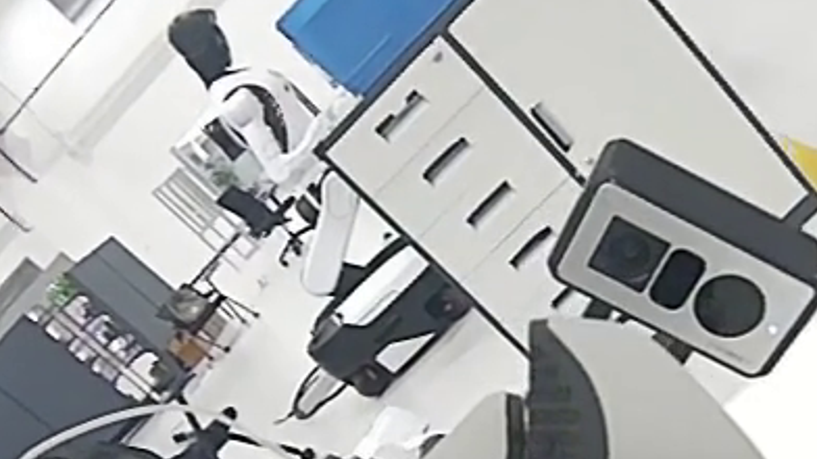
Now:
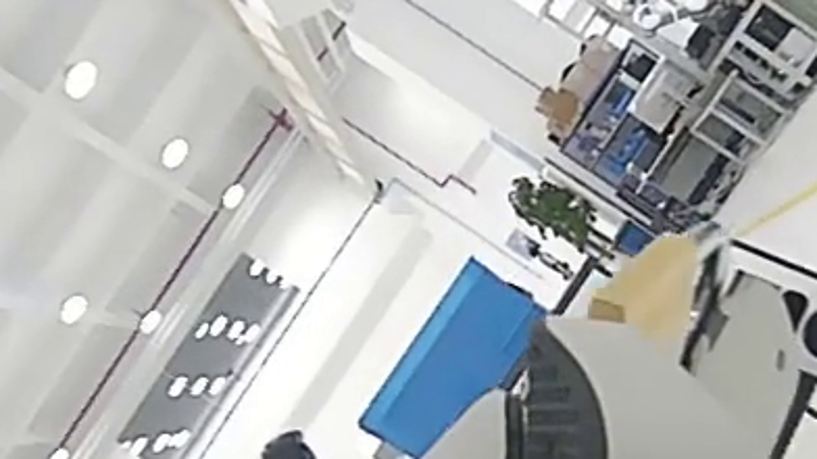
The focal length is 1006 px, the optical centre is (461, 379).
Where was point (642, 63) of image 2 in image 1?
out of view
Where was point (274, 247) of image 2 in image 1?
out of view
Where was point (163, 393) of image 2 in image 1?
out of view
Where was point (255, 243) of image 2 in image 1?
out of view
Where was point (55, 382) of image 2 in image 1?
out of view
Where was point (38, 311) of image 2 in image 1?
out of view
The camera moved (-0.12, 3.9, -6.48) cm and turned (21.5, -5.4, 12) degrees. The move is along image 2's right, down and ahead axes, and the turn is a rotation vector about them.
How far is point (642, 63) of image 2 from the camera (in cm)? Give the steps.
In image 1: out of view, so can't triangulate
Depth by eye ≈ 572.2 cm
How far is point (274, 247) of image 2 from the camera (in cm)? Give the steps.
In image 1: out of view, so can't triangulate
Depth by eye ≈ 641.7 cm
